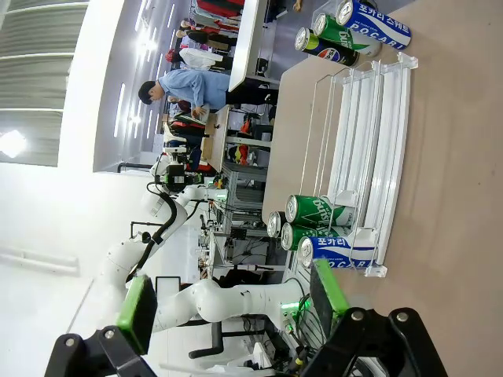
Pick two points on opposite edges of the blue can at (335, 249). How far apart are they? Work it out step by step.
Real size ≈ 5.1 cm
Endpoints: (335, 237), (335, 268)
Size in pixels = 268 − 237 = 31 px
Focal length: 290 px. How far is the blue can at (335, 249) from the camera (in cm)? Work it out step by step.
Depth = focal length × real size / size in pixels = 290 × 5.1 / 31 = 47.7 cm
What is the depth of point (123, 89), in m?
3.899
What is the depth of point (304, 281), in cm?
102.0
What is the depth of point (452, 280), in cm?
31.1
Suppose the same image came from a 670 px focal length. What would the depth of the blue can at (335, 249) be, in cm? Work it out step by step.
Depth = focal length × real size / size in pixels = 670 × 5.1 / 31 = 110.2 cm
